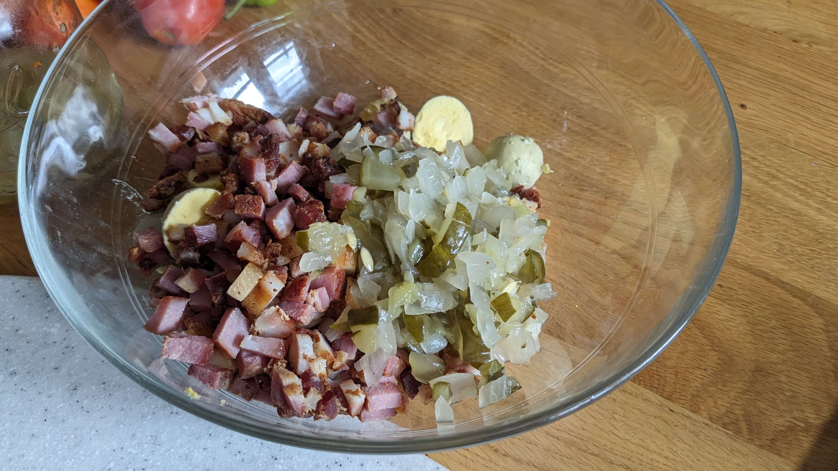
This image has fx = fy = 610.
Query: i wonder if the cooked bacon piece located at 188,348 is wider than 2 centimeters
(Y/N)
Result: N
